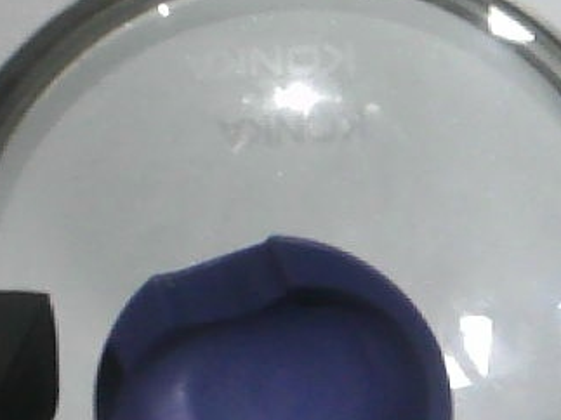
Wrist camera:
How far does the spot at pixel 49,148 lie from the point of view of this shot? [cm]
From the look of it, the spot at pixel 49,148 is 20.3 cm from the camera.
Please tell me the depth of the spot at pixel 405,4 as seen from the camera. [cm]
The range from the camera to the spot at pixel 405,4 is 18.8 cm.
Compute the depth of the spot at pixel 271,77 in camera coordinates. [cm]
The image puts the spot at pixel 271,77 at a depth of 19.4 cm.
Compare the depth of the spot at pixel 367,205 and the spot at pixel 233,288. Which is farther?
Of the spot at pixel 367,205 and the spot at pixel 233,288, the one farther from the camera is the spot at pixel 367,205.
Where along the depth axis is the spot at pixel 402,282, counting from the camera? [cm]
The distance from the camera to the spot at pixel 402,282 is 19.8 cm.
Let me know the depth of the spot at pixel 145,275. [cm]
The spot at pixel 145,275 has a depth from the camera of 20.5 cm.
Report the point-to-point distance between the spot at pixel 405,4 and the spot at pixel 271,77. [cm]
Taking depth into account, the spot at pixel 405,4 and the spot at pixel 271,77 are 3.4 cm apart.
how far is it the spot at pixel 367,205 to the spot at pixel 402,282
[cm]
distance from the spot at pixel 367,205 to the spot at pixel 402,282 is roughly 2.0 cm
